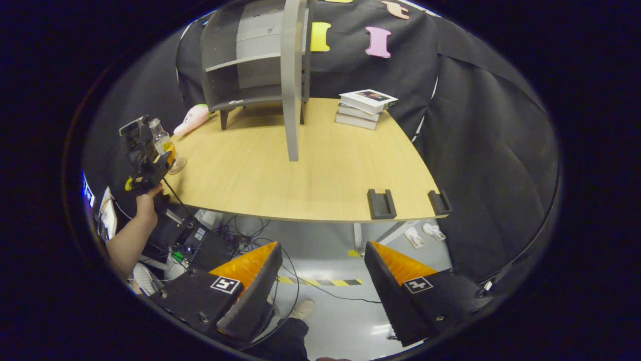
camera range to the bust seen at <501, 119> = not in frame
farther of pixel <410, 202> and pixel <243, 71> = pixel <243, 71>
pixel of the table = <311, 170>
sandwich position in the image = no sandwich in view
